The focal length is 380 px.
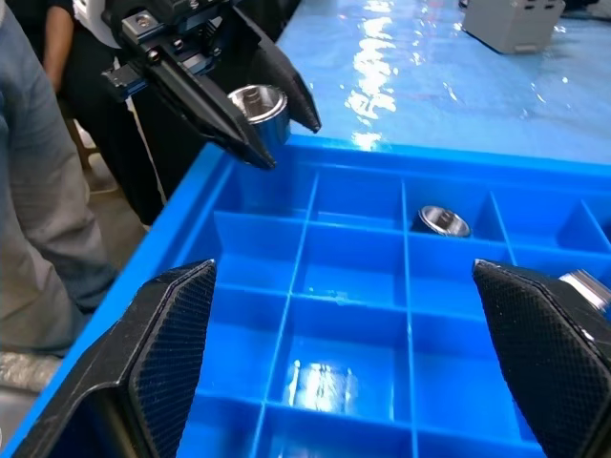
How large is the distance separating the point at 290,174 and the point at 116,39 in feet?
0.381

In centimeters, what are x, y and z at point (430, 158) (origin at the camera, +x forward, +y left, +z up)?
(21.7, -7.4, 4.3)

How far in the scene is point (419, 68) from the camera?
18.83 inches

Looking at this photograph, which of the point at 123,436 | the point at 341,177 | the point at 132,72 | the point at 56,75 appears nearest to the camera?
the point at 123,436

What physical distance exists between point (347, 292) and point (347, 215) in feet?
0.194

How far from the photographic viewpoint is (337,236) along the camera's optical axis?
20.4 cm

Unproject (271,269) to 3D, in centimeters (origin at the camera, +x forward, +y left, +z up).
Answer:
(21.5, 1.8, -2.1)

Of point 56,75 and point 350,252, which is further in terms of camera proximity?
point 56,75

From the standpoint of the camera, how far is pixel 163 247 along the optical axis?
0.567ft

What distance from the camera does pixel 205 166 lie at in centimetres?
21.9

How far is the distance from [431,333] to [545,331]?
105mm

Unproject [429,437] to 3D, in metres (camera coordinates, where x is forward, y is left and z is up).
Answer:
(0.133, -0.045, -0.073)

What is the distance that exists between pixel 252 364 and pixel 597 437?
137 mm

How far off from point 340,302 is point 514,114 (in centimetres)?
33.6

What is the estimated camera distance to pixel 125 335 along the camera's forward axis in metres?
0.066

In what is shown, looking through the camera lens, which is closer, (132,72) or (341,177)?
(132,72)

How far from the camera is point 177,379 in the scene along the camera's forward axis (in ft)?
0.243

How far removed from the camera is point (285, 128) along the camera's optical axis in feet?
0.633

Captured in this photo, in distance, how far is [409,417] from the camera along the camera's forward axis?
14.2 cm

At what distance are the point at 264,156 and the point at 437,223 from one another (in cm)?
10.7

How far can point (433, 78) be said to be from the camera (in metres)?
0.454

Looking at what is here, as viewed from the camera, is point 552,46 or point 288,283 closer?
point 288,283

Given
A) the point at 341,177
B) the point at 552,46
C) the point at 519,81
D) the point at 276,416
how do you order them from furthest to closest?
the point at 552,46 → the point at 519,81 → the point at 341,177 → the point at 276,416
